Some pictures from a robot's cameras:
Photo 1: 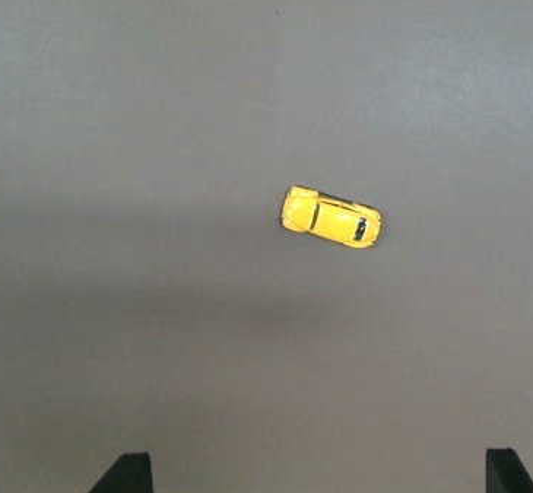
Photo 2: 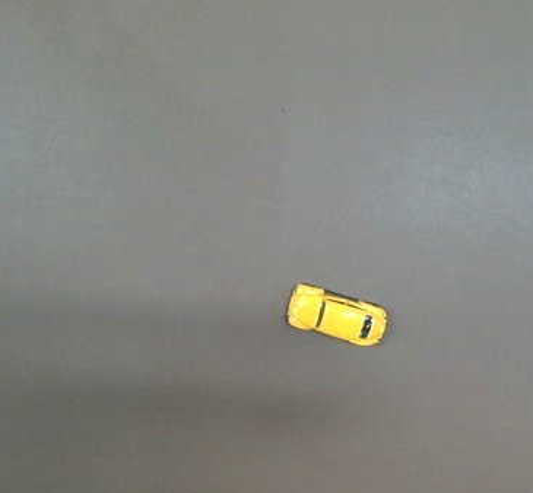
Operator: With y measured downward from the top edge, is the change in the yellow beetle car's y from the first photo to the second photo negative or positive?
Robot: Positive.
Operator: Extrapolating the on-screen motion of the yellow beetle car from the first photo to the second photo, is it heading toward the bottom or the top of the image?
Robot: The bottom.
